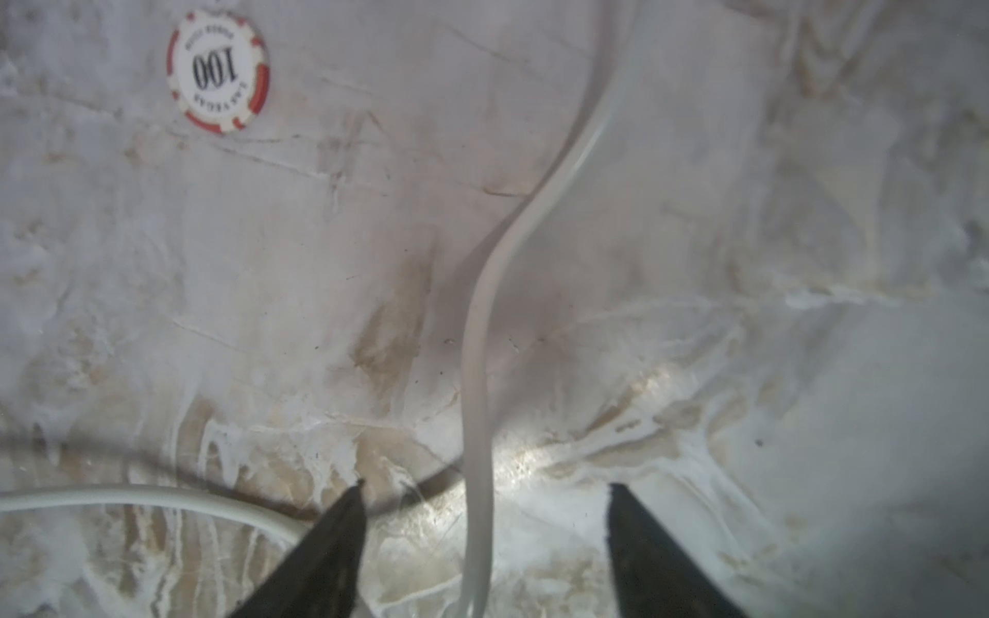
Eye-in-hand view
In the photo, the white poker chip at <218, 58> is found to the left of the gripper.
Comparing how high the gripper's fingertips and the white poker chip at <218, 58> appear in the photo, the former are lower.
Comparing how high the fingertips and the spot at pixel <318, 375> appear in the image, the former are lower.
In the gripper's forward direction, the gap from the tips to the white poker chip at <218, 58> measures 9.0 centimeters.
